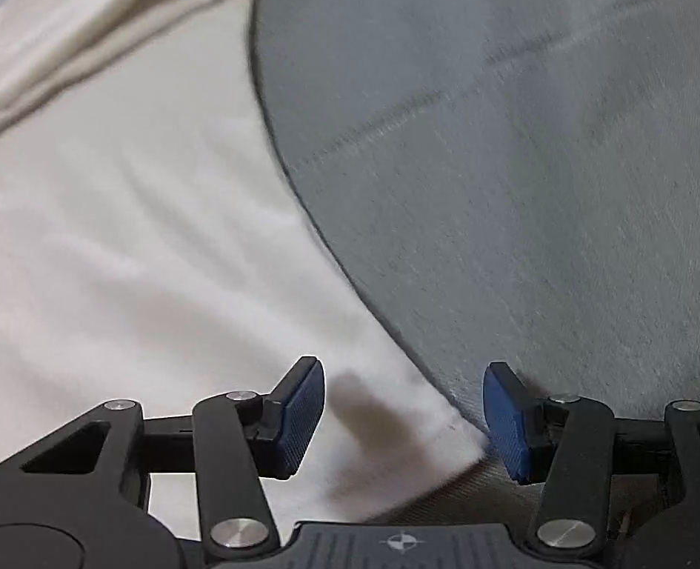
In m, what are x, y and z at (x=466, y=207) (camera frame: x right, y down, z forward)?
(0.044, -0.029, 0.208)

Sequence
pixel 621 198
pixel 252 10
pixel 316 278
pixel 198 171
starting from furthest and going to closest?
pixel 252 10, pixel 198 171, pixel 316 278, pixel 621 198

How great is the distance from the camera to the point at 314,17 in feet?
0.89

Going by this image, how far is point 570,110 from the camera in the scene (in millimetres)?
206

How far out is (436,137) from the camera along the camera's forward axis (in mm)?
222

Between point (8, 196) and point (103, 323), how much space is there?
0.14m

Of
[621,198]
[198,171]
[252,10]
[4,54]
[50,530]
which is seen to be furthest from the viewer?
[4,54]

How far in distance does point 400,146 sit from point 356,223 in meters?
0.04

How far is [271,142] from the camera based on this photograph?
0.816 ft

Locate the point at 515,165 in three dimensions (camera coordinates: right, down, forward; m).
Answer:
(0.064, -0.046, 0.206)

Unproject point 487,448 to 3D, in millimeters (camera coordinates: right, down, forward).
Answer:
(45, 55, 176)

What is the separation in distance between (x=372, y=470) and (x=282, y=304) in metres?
0.07

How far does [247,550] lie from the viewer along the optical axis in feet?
0.19

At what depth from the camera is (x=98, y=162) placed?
11.17 inches

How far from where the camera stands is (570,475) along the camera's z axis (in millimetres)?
70

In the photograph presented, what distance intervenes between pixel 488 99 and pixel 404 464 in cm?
15.0

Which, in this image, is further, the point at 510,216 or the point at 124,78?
the point at 124,78

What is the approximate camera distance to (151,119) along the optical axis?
0.28m

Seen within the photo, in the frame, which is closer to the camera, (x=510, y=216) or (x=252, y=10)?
(x=510, y=216)

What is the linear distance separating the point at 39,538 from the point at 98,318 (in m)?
0.21

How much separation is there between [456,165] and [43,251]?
0.735 feet

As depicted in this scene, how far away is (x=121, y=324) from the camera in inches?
9.44

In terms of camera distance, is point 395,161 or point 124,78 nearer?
point 395,161
